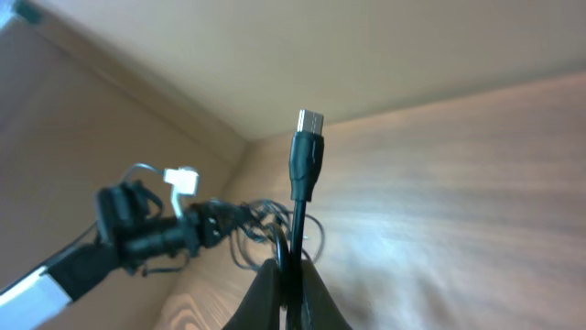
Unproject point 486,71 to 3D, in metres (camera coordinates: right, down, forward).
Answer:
(0.315, -0.150, 0.471)

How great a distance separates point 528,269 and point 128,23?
951 millimetres

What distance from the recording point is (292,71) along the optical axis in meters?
0.674

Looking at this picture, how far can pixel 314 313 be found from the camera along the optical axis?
60mm

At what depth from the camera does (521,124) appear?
416 mm

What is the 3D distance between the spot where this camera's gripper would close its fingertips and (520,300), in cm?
35.3

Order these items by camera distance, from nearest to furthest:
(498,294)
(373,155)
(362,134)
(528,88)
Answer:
(498,294) < (528,88) < (373,155) < (362,134)

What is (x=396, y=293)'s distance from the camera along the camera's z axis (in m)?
0.421

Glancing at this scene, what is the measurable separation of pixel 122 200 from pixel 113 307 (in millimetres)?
637

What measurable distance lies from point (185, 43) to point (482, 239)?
74.4cm

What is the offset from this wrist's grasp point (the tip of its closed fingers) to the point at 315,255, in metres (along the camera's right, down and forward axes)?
(0.050, 0.141, 0.482)

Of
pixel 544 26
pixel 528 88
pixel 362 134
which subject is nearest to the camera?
pixel 544 26

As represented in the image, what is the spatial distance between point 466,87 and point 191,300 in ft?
2.782

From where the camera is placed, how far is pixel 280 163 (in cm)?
87.1

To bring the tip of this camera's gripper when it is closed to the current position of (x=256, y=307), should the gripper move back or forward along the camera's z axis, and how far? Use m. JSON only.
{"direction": "back", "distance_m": 0.032}

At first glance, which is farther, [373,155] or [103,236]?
[373,155]

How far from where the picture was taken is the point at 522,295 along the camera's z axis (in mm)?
319

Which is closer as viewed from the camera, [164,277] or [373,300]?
[373,300]

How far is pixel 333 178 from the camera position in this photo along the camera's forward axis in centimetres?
66.0

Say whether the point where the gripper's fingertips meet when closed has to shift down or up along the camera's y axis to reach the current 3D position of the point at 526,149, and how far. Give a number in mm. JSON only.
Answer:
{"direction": "up", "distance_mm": 54}

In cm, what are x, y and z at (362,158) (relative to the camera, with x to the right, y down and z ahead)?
(15.2, -1.3, 62.6)

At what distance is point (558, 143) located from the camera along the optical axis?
370 mm

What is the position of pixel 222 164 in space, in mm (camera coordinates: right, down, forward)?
(-243, 0, 1082)

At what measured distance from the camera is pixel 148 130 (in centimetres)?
94.7

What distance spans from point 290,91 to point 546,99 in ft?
1.639

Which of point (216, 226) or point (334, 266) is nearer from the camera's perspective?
point (216, 226)

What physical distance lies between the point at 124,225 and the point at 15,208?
571 millimetres
